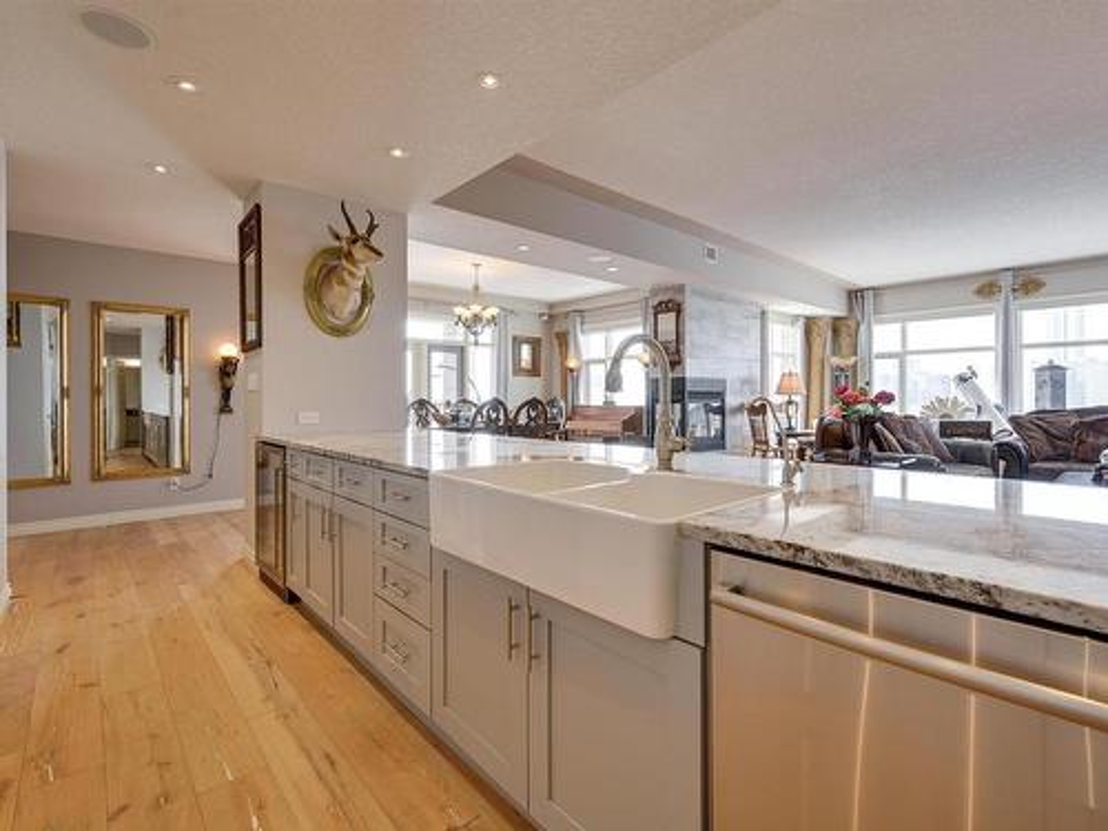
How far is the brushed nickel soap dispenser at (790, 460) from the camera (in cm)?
163.9
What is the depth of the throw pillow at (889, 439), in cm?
461.7
